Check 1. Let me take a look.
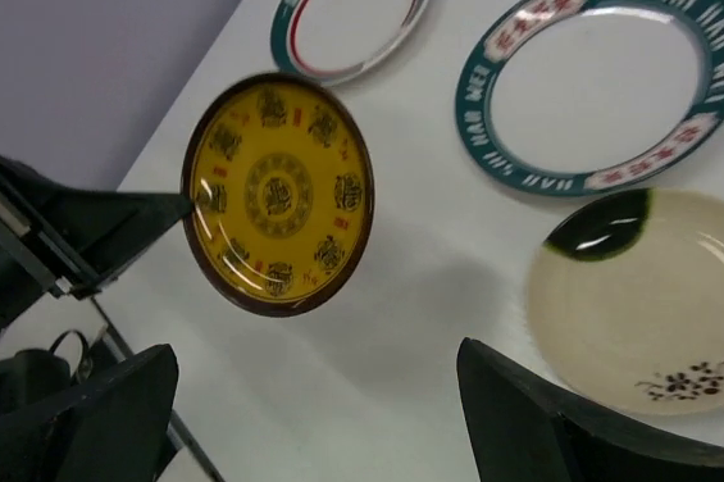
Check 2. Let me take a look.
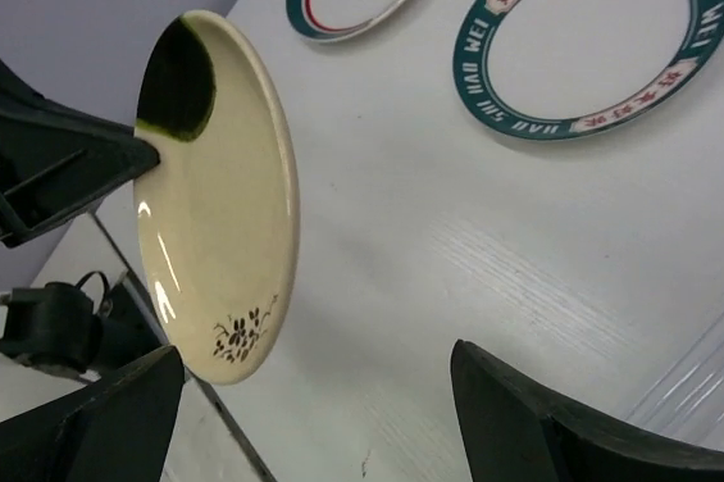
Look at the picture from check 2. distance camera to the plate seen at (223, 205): 22.3 cm.
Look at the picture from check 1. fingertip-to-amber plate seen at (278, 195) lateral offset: 3.1 cm to the left.
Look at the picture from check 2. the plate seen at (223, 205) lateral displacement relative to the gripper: 4.3 cm to the left.
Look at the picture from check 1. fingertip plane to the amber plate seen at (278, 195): 17.9 cm.
